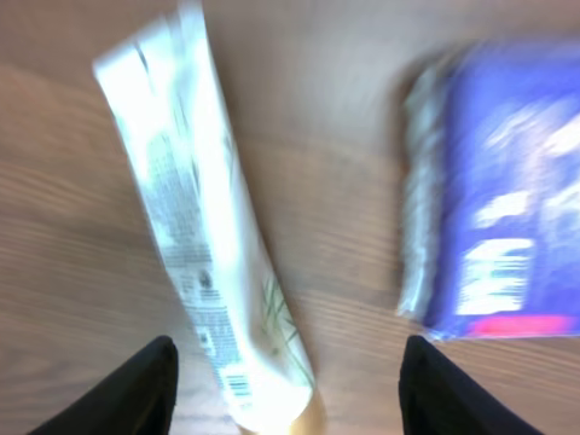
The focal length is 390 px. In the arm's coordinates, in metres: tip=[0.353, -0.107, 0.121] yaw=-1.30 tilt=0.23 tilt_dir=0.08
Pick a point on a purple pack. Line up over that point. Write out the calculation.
Purple pack: pixel (543, 261)
Where the gripper would land: (271, 229)
Gap right in the image ≈ 0.111 m
Gap up in the image ≈ 0.001 m
Image right, in the arm's axes = (cos(yaw), sin(yaw)) = (cos(-1.30), sin(-1.30)) = (0.267, -0.964)
Image up, in the arm's axes = (-sin(yaw), cos(yaw)) = (0.964, 0.267)
Move = gap right × image right + gap up × image up = 0.111 × (0.267, -0.964) + 0.001 × (0.964, 0.267) = (0.031, -0.107) m
Goal = tip + move = (0.353, -0.107) + (0.031, -0.107) = (0.384, -0.214) m
Length of the move = √(0.031² + (-0.107)²) = 0.111 m
Lined up before moving (within 0.02 m)? 0.111 ≥ 0.02, so no
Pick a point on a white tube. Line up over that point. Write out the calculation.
White tube: pixel (156, 76)
Where the gripper would land: (271, 229)
Gap right in the image ≈ -0.051 m
Gap up in the image ≈ 0.075 m
Image right, in the arm's axes = (cos(yaw), sin(yaw)) = (cos(-1.30), sin(-1.30)) = (0.267, -0.964)
Image up, in the arm's axes = (-sin(yaw), cos(yaw)) = (0.964, 0.267)
Move = gap right × image right + gap up × image up = -0.051 × (0.267, -0.964) + 0.075 × (0.964, 0.267) = (0.059, 0.069) m
Goal = tip + move = (0.353, -0.107) + (0.059, 0.069) = (0.412, -0.038) m
Length of the move = √(0.059² + 0.069²) = 0.091 m
Lined up before moving (within 0.02 m)? 0.091 ≥ 0.02, so no
